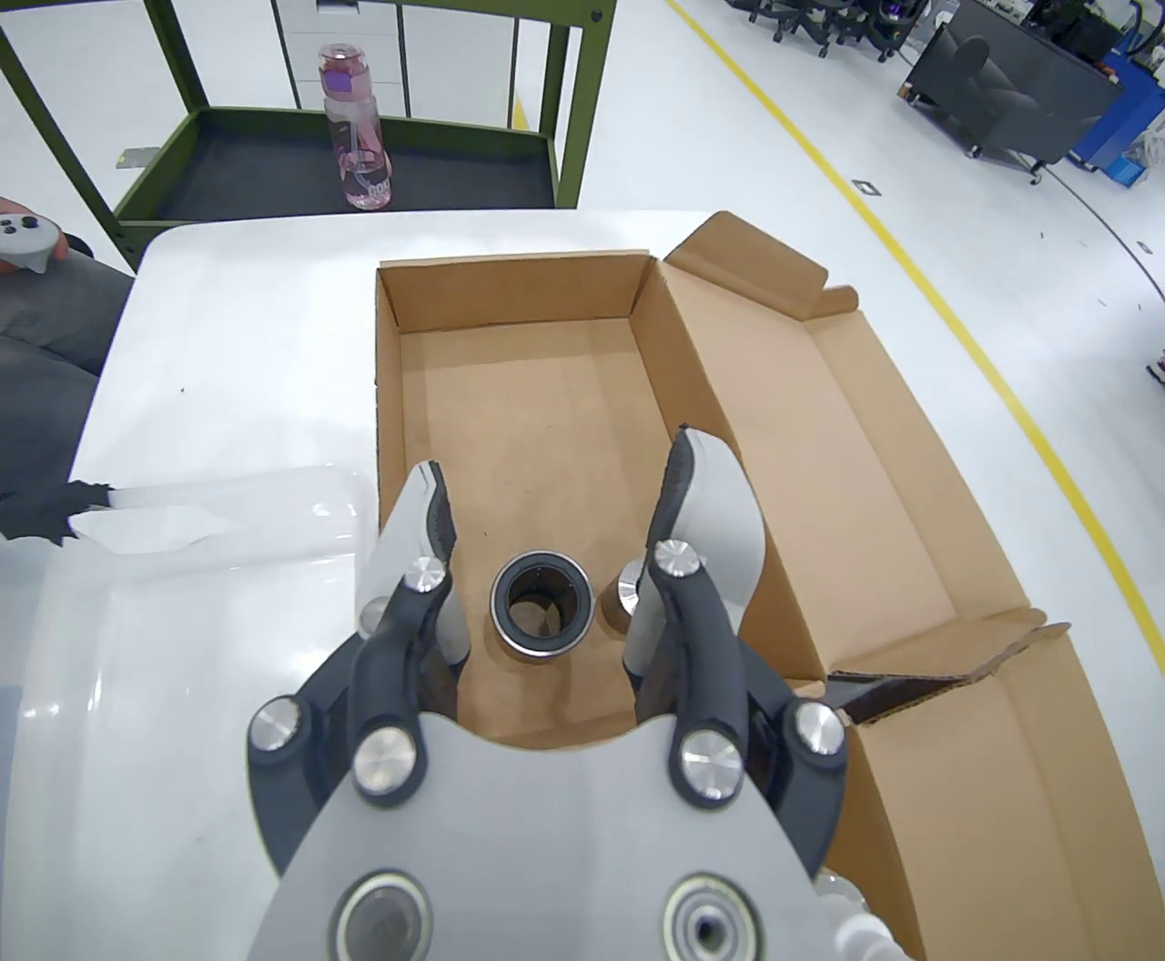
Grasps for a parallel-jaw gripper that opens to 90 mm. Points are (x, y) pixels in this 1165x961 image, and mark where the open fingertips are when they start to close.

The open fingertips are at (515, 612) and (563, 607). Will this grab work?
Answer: No

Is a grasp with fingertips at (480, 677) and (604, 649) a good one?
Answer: No

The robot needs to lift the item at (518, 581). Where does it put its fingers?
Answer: [[477, 585], [602, 634]]

